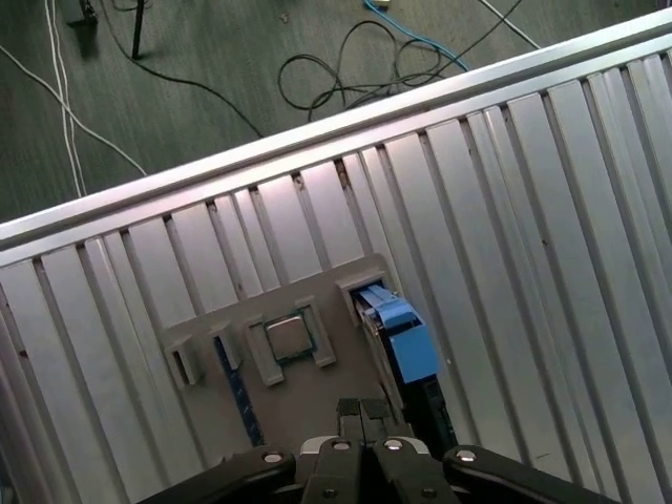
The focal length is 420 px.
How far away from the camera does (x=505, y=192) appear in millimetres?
381

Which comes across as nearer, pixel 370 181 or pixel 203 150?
pixel 370 181

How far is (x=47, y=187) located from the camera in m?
1.178

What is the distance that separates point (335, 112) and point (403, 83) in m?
0.218

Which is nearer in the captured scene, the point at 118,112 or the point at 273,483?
the point at 273,483

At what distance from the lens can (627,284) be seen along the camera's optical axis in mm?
387

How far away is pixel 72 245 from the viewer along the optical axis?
364 millimetres

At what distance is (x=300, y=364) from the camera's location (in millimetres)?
367

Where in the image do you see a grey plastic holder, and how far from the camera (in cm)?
(314, 392), 36.8 cm

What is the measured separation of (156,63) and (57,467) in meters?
1.124

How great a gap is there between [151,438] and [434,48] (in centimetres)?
123.3

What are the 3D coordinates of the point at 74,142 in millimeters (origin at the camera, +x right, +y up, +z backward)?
(-740, 326, -1175)

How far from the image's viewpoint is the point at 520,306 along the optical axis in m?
0.384

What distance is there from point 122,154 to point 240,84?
39.3 cm

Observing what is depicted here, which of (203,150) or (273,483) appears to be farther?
(203,150)

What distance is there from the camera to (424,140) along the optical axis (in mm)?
383

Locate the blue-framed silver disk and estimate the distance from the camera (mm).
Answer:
[289, 337], 353 mm

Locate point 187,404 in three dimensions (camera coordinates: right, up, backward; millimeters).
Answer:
(-129, -131, -367)

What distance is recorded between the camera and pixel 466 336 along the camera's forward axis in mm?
382
